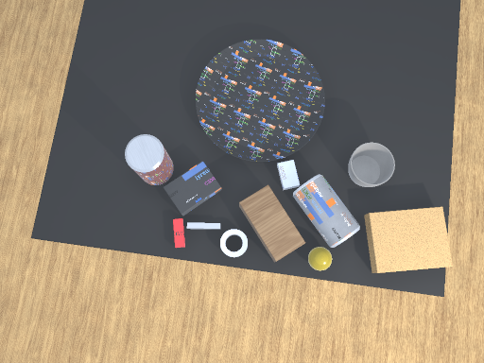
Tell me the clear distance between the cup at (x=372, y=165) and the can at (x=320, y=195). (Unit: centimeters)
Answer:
4 cm.
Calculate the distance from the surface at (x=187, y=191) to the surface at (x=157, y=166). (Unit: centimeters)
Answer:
10 cm.
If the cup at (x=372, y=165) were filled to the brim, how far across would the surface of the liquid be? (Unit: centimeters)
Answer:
8 cm.
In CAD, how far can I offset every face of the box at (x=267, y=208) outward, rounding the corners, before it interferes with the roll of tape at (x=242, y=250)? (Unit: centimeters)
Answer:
2 cm.
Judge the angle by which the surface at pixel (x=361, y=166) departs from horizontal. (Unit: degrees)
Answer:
0°.
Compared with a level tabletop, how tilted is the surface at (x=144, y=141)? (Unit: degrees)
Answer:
2°.
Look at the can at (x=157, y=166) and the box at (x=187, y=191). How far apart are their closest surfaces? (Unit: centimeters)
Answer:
1 cm.
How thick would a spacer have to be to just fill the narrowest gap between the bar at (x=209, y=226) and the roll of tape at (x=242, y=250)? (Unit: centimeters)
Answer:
1 cm.
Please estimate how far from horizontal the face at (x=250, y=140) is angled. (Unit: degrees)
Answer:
0°.
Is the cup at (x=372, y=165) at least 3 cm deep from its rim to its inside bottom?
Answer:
Yep.
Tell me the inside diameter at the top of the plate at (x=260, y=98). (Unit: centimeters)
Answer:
25 cm.
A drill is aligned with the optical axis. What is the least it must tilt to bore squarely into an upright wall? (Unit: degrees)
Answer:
79°.
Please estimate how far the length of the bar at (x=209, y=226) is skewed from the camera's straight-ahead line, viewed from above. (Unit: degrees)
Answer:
90°.
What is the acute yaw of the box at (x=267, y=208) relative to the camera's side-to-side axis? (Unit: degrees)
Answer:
58°.
